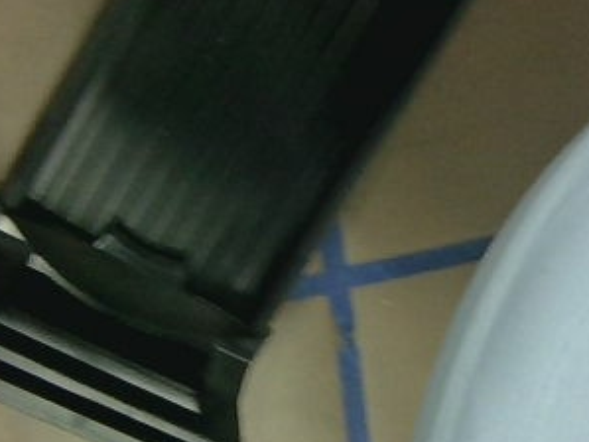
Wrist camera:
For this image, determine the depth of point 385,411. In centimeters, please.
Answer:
40.3 cm
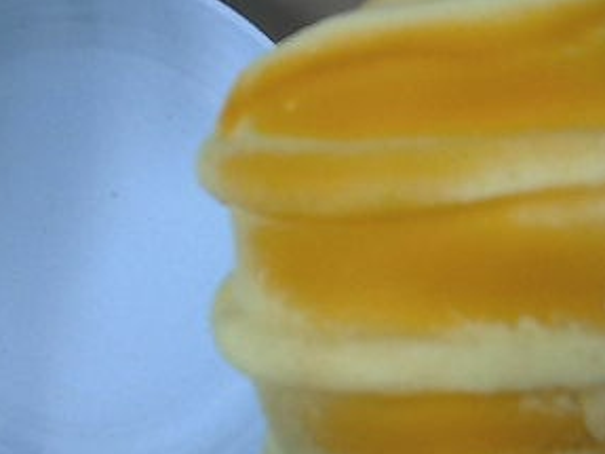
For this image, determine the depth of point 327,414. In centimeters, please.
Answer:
11.9 cm
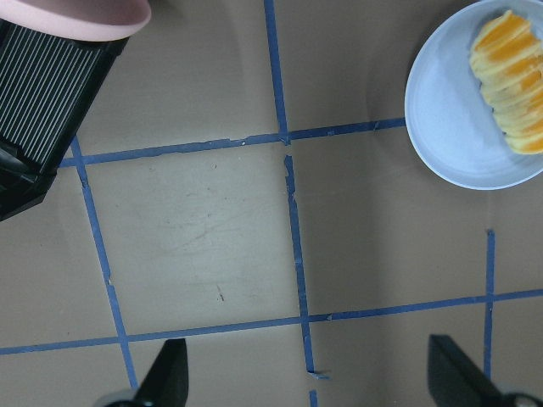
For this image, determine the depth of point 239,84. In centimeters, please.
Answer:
43.4 cm
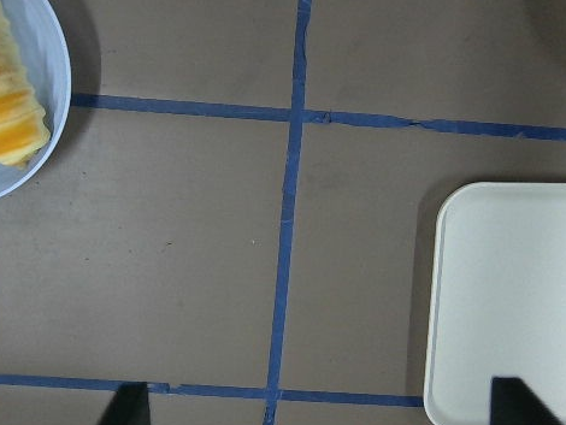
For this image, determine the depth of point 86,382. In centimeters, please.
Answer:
47.7 cm
